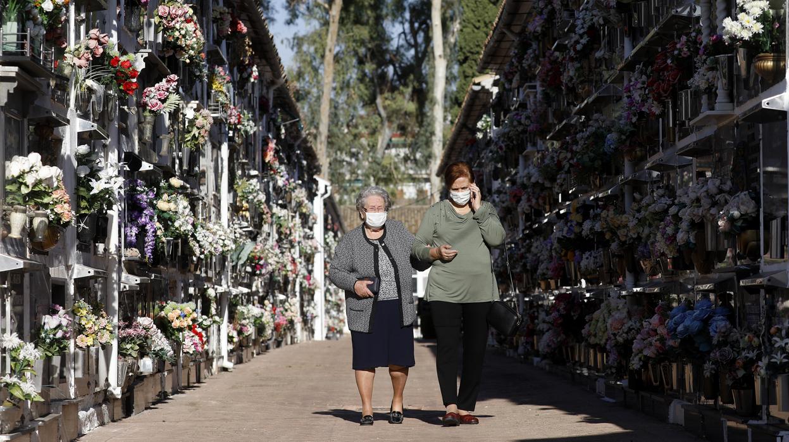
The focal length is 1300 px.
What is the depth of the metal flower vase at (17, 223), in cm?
1082.0
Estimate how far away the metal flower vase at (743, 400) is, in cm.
1145.3
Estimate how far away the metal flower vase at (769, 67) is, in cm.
1097.7
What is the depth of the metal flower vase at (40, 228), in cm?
1125.8
